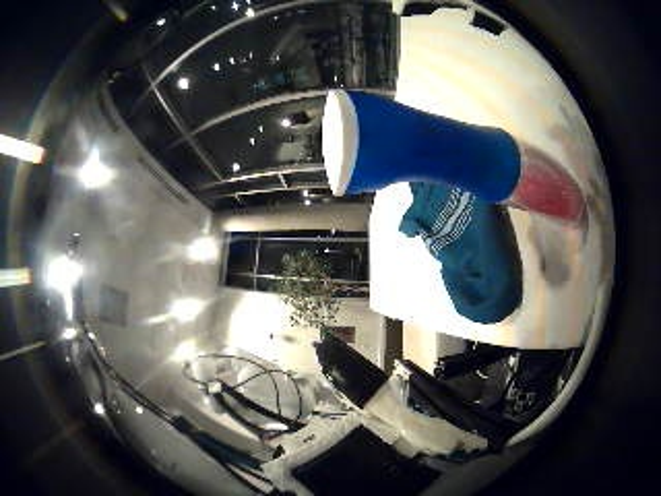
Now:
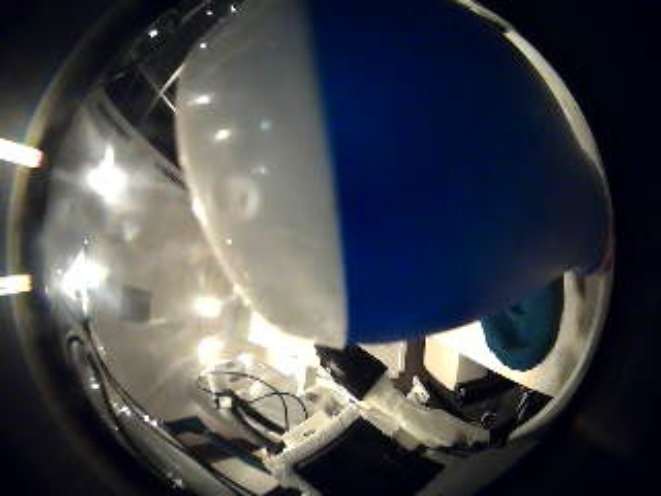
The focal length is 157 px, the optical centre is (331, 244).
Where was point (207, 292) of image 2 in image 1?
[184, 295]
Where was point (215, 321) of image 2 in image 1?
[193, 325]
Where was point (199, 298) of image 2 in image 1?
[176, 301]
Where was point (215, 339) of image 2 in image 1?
[193, 345]
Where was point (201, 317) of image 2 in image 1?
[178, 321]
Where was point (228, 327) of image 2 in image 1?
[205, 332]
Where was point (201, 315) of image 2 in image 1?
[178, 319]
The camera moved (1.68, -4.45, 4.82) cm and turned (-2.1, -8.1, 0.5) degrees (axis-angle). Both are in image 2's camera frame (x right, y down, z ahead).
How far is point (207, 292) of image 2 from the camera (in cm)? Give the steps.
In image 1: (184, 295)
Lens distortion: too large to triangulate
Estimated depth ≈ 245.1 cm
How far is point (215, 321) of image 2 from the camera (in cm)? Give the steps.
In image 1: (193, 325)
Lens distortion: too large to triangulate
Estimated depth ≈ 245.9 cm
